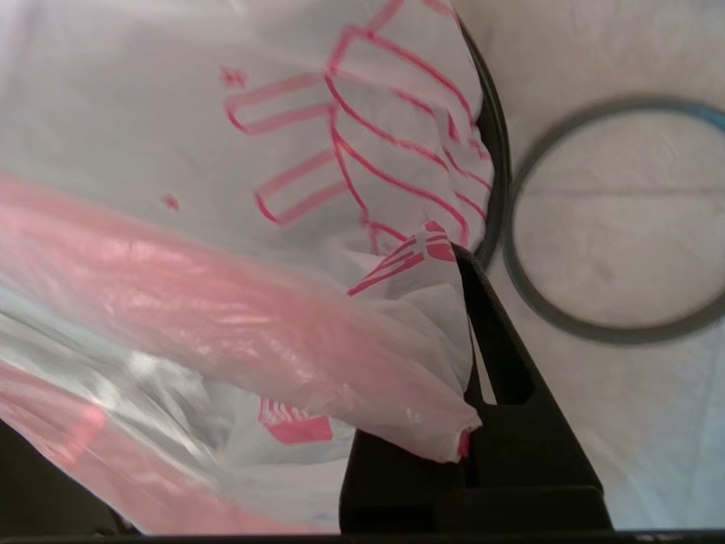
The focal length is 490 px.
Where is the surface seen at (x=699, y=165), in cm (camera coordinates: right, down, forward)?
(31.0, -9.8, 41.9)

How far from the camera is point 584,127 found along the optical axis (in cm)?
44.1

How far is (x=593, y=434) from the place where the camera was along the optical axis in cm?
57.1

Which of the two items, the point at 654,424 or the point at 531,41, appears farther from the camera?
the point at 654,424

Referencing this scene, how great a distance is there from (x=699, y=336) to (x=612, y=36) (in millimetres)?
316

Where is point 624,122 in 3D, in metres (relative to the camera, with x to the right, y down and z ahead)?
(0.242, -0.138, 0.427)

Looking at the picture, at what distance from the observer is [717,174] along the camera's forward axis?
16.45 inches

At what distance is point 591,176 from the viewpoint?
0.455 meters

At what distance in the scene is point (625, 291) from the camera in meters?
0.489

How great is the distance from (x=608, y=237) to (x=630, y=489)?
0.345 meters

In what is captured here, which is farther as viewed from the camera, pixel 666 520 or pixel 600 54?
pixel 666 520

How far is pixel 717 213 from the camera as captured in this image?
0.430m

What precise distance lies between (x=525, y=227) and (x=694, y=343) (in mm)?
221

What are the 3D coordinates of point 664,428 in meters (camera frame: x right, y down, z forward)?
(0.354, 0.184, 0.538)

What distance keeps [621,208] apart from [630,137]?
0.068 metres

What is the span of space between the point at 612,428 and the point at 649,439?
0.044 meters

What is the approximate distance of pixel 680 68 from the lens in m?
0.396

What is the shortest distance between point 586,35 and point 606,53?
2.4cm

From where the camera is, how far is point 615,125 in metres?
0.430

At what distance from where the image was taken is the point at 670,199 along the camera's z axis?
1.443 ft

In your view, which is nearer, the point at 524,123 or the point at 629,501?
the point at 524,123
